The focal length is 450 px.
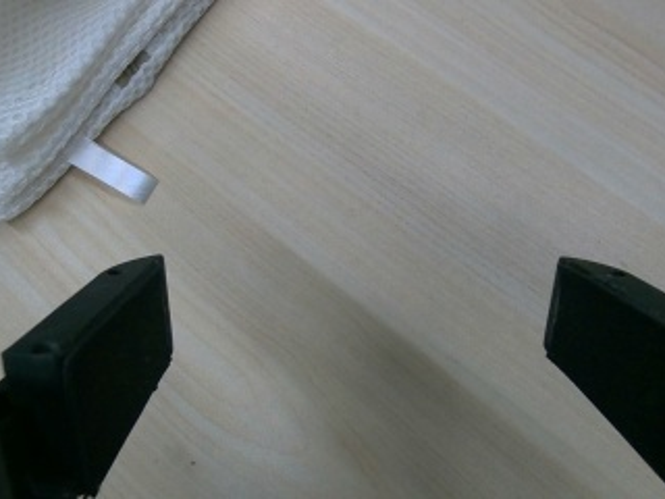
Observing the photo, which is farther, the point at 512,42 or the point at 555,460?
the point at 512,42

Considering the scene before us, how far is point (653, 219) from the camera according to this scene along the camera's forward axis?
0.488ft

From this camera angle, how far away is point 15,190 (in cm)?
15.7

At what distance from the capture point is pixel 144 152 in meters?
0.165

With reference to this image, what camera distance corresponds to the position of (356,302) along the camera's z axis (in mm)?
151

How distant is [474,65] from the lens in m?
0.162

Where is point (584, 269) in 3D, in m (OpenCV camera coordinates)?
(0.049, 0.004, 0.089)

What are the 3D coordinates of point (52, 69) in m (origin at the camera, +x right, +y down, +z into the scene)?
(-0.096, -0.062, 0.151)

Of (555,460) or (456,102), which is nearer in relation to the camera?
(555,460)

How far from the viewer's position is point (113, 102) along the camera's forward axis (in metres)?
0.163

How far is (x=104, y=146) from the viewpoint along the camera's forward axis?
16.7 centimetres

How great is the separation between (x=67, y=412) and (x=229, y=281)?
3.78 inches

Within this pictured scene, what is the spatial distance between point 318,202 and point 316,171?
11mm

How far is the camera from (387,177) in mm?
157

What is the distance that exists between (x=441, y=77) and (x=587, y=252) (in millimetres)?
77

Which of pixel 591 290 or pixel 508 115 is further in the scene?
pixel 508 115

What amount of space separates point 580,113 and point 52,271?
7.67 inches

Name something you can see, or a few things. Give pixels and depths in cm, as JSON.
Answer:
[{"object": "small white loop tag", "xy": [113, 173], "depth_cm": 16.3}]
